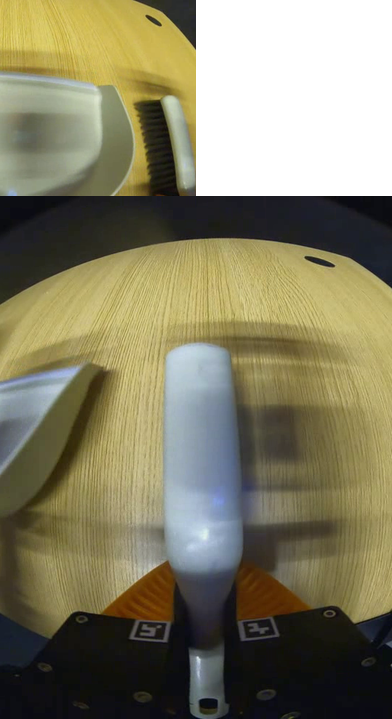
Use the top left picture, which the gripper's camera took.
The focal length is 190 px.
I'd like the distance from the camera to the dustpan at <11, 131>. Approximately 143 millimeters.
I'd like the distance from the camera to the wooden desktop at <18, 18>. Approximately 252 millimeters.
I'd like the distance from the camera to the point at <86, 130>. Approximately 178 millimeters.
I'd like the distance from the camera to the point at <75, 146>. Approximately 165 millimeters.
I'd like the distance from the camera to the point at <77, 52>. Approximately 250 millimeters.
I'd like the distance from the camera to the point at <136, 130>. Approximately 234 millimeters.
